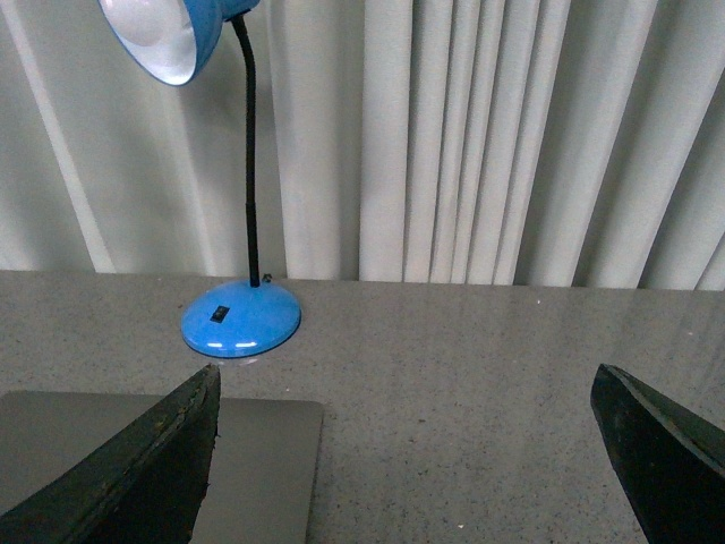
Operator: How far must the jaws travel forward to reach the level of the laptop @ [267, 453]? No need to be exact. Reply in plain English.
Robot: The along-axis distance from the fingertips to the laptop @ [267, 453] works out to 17 cm.
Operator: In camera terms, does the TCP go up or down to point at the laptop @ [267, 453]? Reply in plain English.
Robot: Aiming the end effector at the laptop @ [267, 453] requires, in the camera image, a move down.
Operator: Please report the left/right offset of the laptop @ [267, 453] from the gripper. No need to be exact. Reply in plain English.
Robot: Centering the tool tip on the laptop @ [267, 453] calls for a sideways translation of 9 cm left.
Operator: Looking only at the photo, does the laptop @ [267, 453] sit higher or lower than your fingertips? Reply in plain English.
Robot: The laptop @ [267, 453] is lower in the photo.
